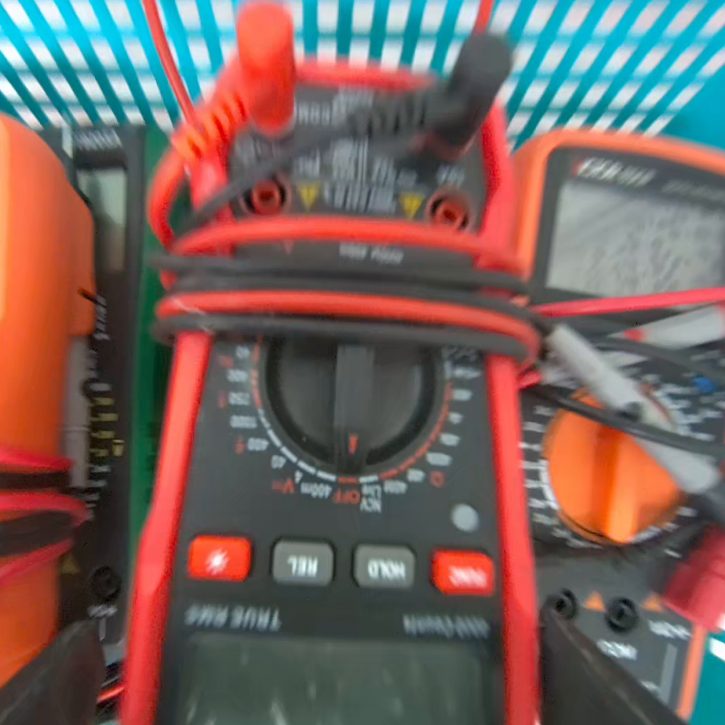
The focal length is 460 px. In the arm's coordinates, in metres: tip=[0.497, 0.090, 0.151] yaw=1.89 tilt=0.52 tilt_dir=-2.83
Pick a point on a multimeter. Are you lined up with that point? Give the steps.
Multimeter: at (639, 214)
Spot straight below the gripper: (310, 652)
Error right in the picture ≈ 0.097 m
Error up in the picture ≈ 0.103 m
Picture right, in the arm's axes = (cos(yaw), sin(yaw)) = (cos(1.89), sin(1.89)) = (-0.314, 0.949)
Picture up, in the arm's axes = (-sin(yaw), cos(yaw)) = (-0.949, -0.314)
Move = error right * picture right + error up * picture up = 0.097 * (-0.314, 0.949) + 0.103 * (-0.949, -0.314) = (-0.128, 0.060) m
Target = tip + move = (0.497, 0.090) + (-0.128, 0.060) = (0.369, 0.150) m
Length of the move = sqrt((-0.128)^2 + 0.060^2) = 0.141 m
Lined up (within 0.02 m)? 0.141 >= 0.02, so no
